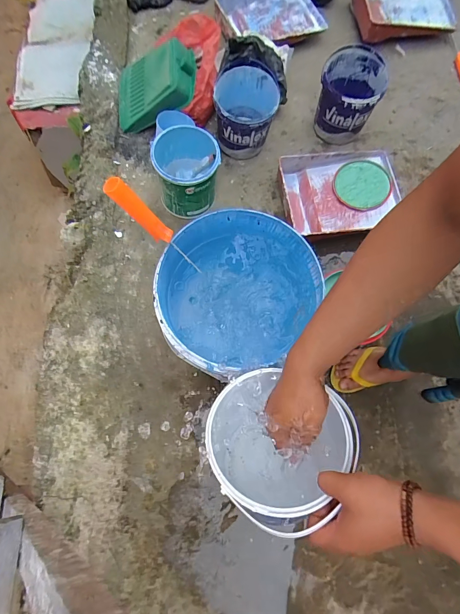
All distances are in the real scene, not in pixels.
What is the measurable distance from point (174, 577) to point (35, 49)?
2741 millimetres

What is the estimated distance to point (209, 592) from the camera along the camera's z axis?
76.8cm

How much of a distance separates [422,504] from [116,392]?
0.725 m

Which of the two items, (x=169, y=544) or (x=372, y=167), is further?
(x=372, y=167)

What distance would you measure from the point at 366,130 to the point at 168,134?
27.18 inches

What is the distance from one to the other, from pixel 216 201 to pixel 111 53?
77.6 cm

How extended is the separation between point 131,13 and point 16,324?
181.9cm

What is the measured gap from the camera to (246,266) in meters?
0.684

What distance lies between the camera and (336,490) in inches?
14.07

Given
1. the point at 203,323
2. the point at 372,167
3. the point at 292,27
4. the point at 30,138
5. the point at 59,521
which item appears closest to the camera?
the point at 203,323

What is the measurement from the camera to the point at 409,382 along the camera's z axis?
91.8 cm

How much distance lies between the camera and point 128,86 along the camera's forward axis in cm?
113.4

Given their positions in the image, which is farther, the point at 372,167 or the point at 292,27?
the point at 292,27

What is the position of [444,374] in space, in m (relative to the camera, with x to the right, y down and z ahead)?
(0.414, 0.130, 0.641)

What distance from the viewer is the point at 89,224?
3.268ft

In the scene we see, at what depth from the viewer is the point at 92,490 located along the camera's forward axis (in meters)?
0.789

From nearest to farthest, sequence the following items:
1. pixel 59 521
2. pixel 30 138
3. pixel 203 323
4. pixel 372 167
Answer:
pixel 203 323, pixel 59 521, pixel 372 167, pixel 30 138

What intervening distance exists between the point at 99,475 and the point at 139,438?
0.124m

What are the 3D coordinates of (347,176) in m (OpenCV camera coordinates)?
(0.379, -0.422, 1.053)

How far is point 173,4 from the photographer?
134.0cm

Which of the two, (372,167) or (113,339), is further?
(372,167)

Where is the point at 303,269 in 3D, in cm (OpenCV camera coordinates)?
(14.6, -7.6, 65.2)

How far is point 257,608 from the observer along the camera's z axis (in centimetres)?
77.2
